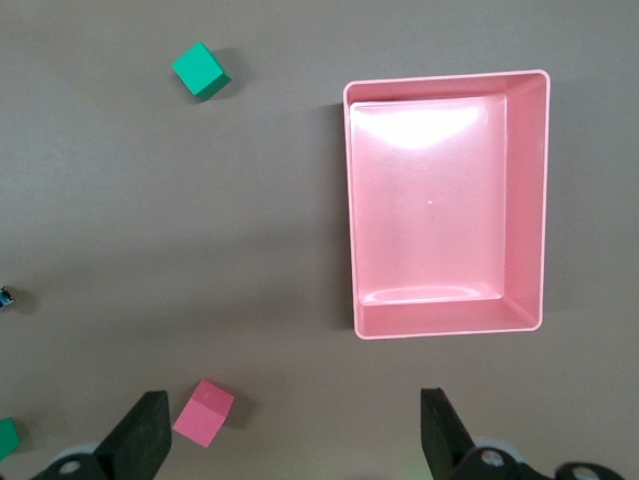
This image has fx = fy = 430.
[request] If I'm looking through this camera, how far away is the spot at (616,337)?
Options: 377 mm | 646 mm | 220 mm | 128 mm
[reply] 646 mm
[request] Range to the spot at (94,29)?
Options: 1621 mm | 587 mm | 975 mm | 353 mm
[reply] 587 mm
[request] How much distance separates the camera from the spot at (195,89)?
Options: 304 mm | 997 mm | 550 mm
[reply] 550 mm
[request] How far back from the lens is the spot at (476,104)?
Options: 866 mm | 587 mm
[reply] 587 mm
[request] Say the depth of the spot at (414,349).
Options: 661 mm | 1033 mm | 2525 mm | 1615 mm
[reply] 661 mm
